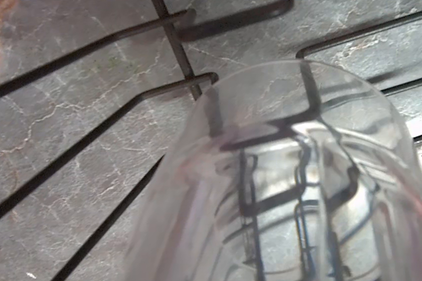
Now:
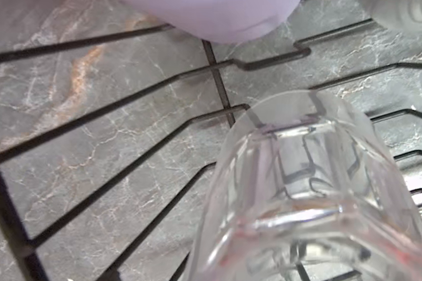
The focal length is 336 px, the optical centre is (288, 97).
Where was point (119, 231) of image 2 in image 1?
[77, 221]
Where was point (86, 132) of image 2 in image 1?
[16, 107]
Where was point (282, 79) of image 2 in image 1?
[268, 33]
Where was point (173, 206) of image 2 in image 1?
[139, 193]
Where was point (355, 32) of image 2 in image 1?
out of view
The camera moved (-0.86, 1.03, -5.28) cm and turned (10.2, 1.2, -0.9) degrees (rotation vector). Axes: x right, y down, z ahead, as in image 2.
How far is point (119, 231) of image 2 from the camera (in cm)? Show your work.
Match in image 1: (77, 221)
Lens distortion: small, but non-square pixels can throw off triangulation
Depth ≈ 21.6 cm
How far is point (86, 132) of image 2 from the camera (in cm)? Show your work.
Match in image 1: (16, 107)
Lens distortion: small
With the camera's turn undone = (16, 107) rotated by (-10.2, -1.2, 0.9) degrees = (-2, 164)
Shift in x = -2 − 86 = -88 px
Pixels from centre = -2 − 288 = -290 px
Depth = (focal length × move right − pixels from centre × move ahead) / shift = (336 × (-0.86) − (-290) × (-5.28)) / (-88) = (-288.96 − 1531.2) / (-88) = -1820.16 / (-88) = 20.7 cm
